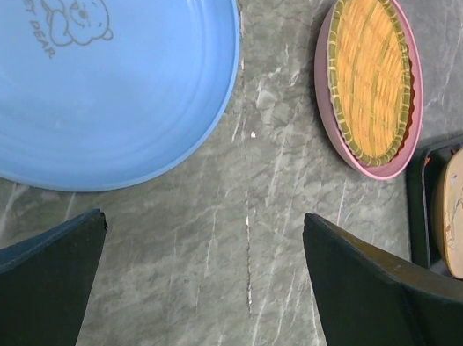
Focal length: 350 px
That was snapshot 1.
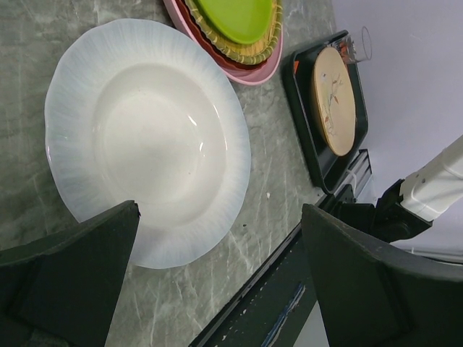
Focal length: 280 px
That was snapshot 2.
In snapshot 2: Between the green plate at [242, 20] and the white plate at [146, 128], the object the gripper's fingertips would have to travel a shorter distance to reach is the white plate.
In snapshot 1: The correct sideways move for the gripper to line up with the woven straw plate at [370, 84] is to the right.
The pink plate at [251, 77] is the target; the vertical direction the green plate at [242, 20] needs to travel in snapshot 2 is down.
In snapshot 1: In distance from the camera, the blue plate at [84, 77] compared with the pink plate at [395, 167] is closer.
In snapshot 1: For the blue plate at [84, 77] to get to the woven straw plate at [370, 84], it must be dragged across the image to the right.
